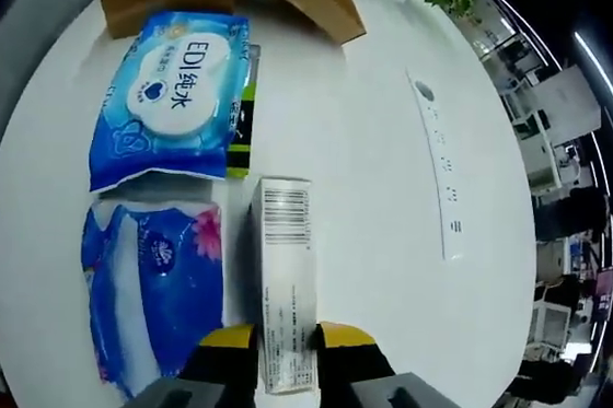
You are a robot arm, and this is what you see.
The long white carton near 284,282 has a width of 3 centimeters.
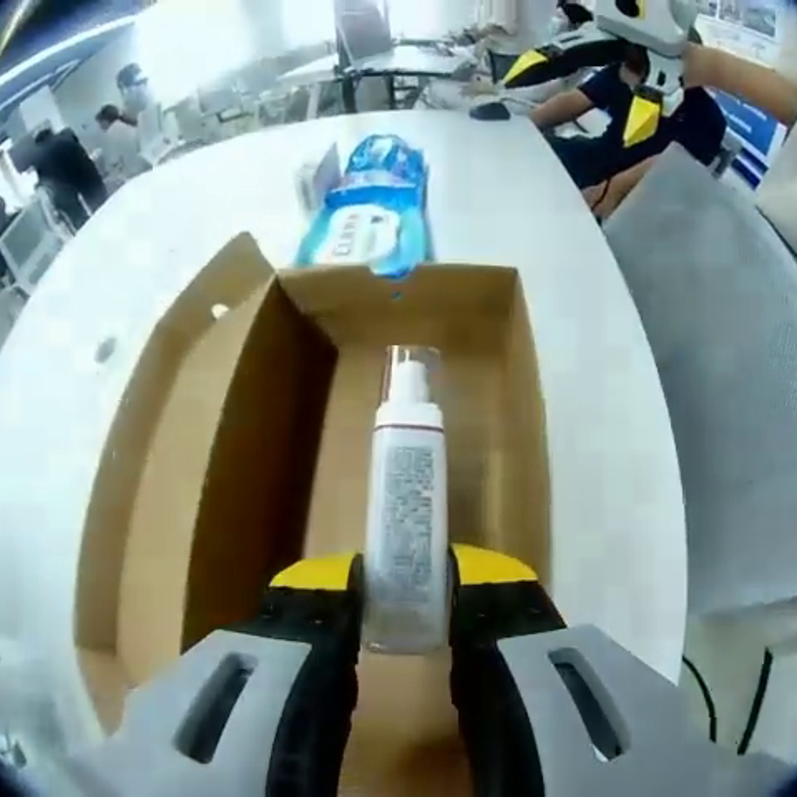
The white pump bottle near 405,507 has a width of 3 centimeters.
